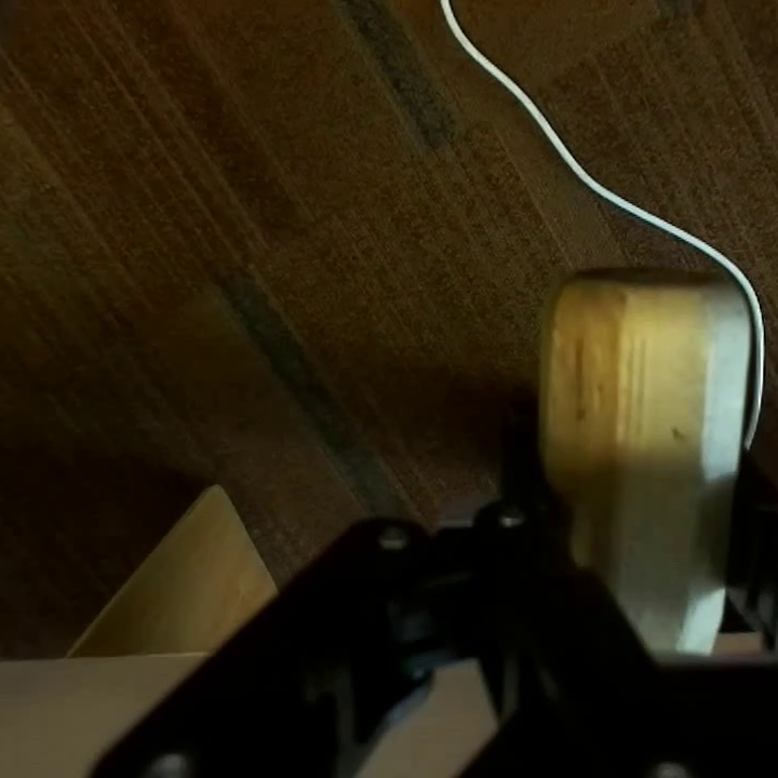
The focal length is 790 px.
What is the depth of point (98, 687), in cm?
42.0
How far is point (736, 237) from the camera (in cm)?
101.5
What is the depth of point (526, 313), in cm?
101.7
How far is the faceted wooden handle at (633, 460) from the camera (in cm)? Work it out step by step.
Actual size ≈ 3.5 cm
Endpoints: (541, 452), (736, 469)
Size in pixels = √((736 - 541)² + (469 - 452)²) = 196 px
Distance = focal length · actual size / size in pixels = 790 · 3.5 / 196 = 14.1 cm
